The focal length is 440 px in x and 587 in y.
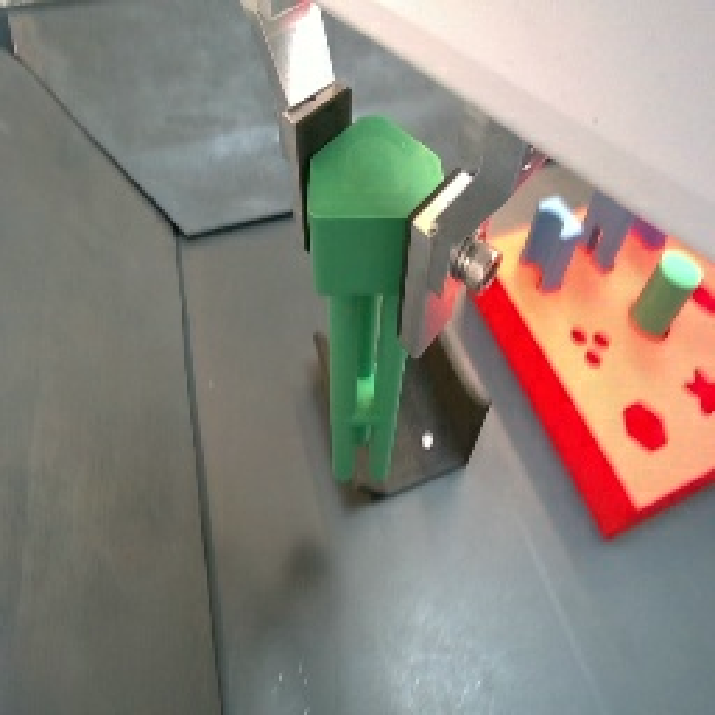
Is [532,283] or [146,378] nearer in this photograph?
[146,378]

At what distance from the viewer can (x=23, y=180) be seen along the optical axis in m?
0.375

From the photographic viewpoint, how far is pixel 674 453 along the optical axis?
33.7cm

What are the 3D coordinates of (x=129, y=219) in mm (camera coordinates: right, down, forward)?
(-230, -108, 453)

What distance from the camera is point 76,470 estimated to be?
0.288m

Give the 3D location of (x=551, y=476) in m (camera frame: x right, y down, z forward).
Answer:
(0.177, 0.078, 0.379)

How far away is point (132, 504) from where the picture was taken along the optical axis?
0.305 metres

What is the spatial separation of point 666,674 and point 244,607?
306 mm

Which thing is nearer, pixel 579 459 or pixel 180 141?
pixel 579 459

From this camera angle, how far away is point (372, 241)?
12.5 centimetres

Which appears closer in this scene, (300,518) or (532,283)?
(300,518)

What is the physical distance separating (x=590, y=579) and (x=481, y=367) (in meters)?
0.166

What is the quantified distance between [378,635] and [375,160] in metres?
0.270

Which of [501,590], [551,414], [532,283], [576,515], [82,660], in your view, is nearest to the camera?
[82,660]

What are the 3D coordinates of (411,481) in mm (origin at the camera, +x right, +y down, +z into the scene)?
(53, 79, 367)

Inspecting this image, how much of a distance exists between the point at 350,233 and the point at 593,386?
31.9 cm

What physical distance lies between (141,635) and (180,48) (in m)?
0.453

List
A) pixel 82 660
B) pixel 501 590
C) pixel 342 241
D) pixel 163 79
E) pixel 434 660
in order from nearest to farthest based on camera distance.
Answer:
pixel 342 241 < pixel 82 660 < pixel 434 660 < pixel 501 590 < pixel 163 79

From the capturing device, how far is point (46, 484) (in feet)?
0.886

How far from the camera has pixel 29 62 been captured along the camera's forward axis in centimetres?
46.3

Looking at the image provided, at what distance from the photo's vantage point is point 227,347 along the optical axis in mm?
435

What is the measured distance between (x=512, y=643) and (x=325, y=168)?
0.300 metres

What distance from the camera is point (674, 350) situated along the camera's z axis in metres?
0.385
